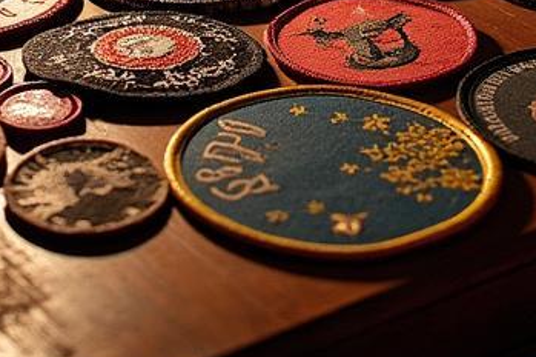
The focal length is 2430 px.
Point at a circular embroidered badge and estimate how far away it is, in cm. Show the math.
Location: (332, 170)
Opposite edges: (165, 163), (498, 179)
Size in pixels = √((498 − 165)² + (179 − 163)²) = 333 px
Actual size ≈ 11.4 cm
Depth = focal length × actual size / size in pixels = 2430 × 11.4 / 333 = 83.2 cm
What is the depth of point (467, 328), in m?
0.803
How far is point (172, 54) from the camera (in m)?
0.888
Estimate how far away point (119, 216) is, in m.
0.806
